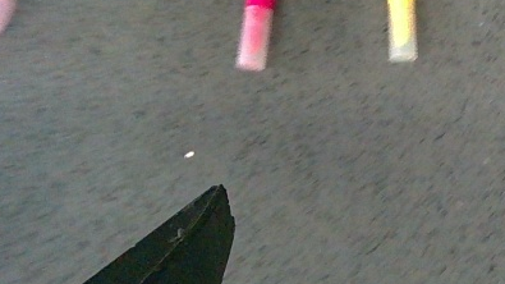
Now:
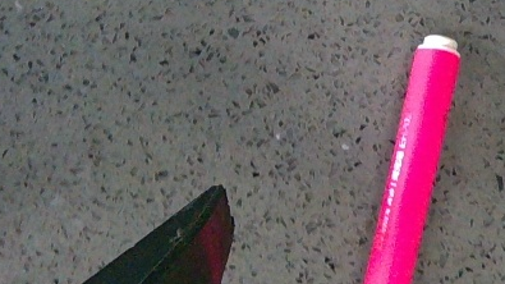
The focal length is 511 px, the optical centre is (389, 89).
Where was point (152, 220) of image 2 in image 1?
out of view
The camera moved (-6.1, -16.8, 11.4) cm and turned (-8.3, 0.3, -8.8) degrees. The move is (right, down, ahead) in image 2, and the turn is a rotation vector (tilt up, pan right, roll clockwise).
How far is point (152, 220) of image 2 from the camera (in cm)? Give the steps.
Match in image 1: out of view, so can't triangulate
Estimated depth ≈ 16.6 cm
